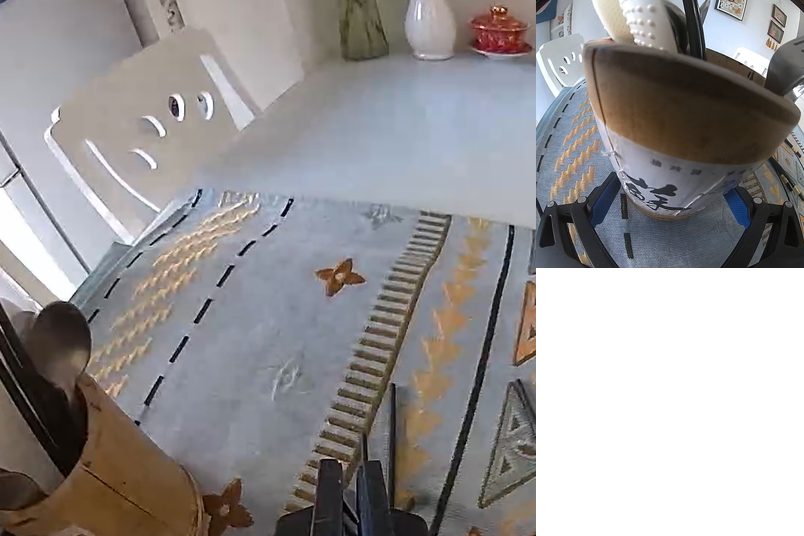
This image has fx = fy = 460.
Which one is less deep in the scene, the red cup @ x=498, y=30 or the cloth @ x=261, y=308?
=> the cloth
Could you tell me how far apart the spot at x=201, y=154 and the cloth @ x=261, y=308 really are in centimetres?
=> ~44.1 cm
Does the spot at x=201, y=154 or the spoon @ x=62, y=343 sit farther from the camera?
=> the spot at x=201, y=154
